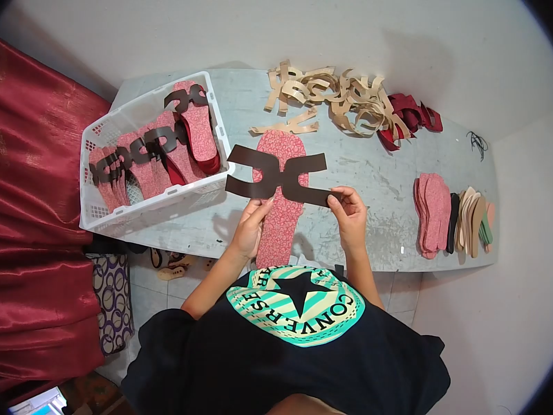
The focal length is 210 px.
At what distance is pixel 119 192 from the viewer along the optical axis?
53.2 centimetres

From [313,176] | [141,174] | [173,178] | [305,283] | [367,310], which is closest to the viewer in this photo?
[305,283]

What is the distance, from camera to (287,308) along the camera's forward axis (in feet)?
0.797

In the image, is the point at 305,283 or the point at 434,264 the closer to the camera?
the point at 305,283

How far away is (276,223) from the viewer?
13.77 inches

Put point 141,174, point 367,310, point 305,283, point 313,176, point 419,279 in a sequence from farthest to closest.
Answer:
point 419,279, point 313,176, point 141,174, point 367,310, point 305,283

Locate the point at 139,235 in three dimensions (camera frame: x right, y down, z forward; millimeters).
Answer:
(-432, 92, 568)

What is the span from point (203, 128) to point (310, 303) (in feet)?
1.472

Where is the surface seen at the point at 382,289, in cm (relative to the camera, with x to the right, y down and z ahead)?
(77.7, 59.3, 132.6)

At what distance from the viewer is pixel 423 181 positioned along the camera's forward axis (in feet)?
1.976

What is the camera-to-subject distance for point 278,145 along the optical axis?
30.5 centimetres

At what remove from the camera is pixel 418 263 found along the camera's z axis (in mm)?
611

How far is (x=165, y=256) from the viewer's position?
4.053 feet

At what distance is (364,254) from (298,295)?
0.154 meters

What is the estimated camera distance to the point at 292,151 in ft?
1.015

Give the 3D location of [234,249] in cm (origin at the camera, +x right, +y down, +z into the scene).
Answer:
(-6.5, 6.7, 32.9)

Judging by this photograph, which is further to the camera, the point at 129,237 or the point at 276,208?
the point at 129,237

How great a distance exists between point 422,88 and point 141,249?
1.785 metres

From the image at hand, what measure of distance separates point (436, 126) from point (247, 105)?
0.776 m

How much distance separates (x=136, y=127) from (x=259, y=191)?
1.771 feet

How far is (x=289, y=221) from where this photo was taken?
0.351 metres

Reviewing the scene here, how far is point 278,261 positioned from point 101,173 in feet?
1.819

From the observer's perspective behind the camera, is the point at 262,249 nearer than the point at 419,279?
Yes
